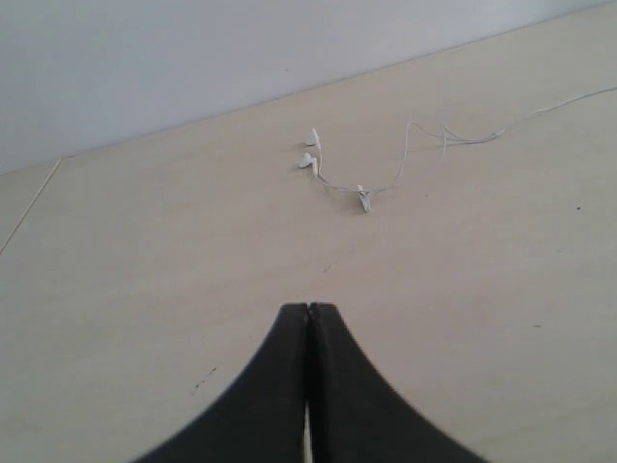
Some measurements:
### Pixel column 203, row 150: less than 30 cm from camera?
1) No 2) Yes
1)

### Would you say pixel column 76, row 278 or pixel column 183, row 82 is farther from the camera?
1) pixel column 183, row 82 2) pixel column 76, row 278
1)

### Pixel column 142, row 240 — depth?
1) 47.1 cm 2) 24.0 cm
1)

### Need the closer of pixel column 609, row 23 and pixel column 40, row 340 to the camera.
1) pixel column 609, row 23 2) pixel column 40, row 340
2)

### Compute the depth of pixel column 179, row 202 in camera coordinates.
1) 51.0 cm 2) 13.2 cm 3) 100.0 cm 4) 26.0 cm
1)

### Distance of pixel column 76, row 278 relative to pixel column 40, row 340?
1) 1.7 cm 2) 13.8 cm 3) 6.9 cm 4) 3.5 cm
3)

